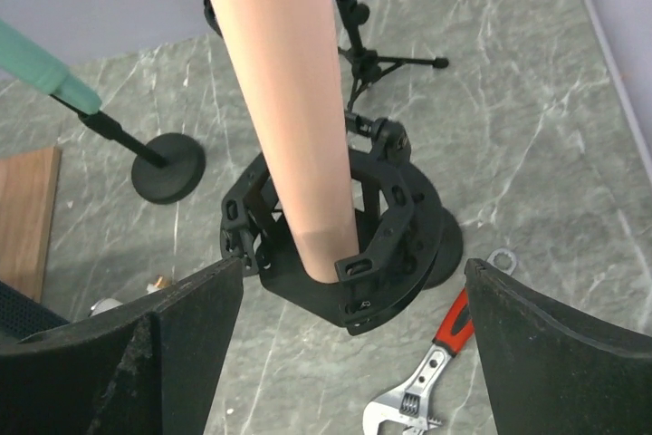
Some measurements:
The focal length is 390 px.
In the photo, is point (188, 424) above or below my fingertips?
below
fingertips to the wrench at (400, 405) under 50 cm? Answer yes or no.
yes
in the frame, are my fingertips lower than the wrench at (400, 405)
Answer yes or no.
no
